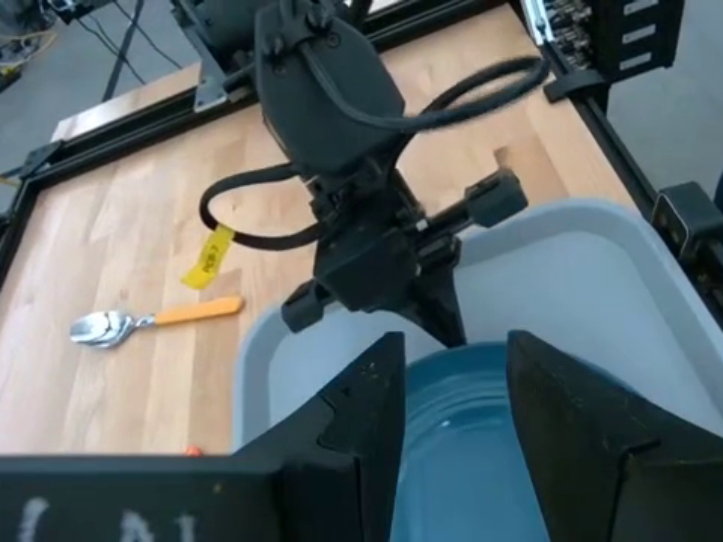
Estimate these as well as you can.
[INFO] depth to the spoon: 52.3 cm
